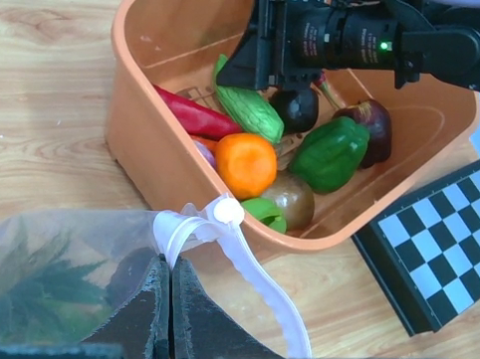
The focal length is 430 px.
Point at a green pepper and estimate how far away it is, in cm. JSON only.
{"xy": [334, 147], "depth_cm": 48.3}
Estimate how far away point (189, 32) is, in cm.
47.1
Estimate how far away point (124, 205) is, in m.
0.472
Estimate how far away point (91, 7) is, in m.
0.566
